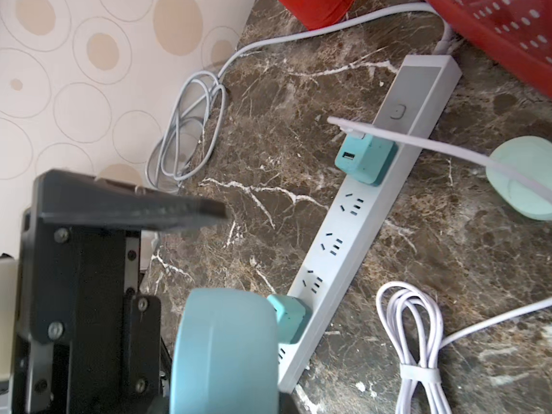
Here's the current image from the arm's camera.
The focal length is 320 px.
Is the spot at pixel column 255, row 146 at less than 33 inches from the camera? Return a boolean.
True

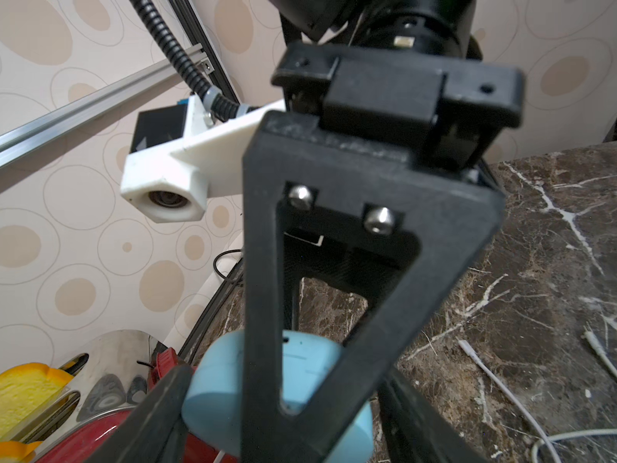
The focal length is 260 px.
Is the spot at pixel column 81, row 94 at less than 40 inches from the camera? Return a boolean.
True

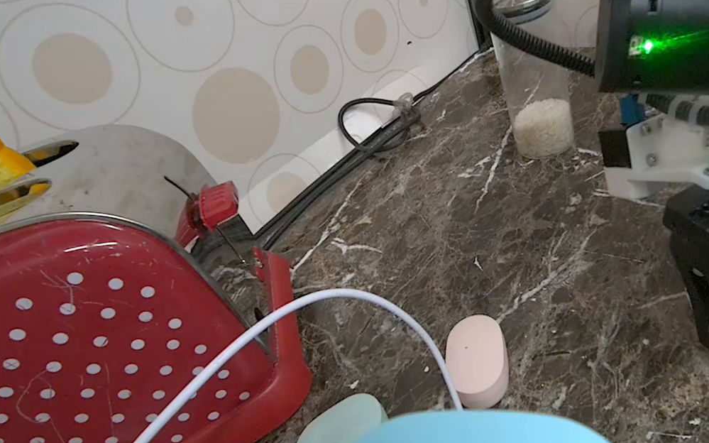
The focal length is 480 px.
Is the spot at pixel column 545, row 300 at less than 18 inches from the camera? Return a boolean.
True

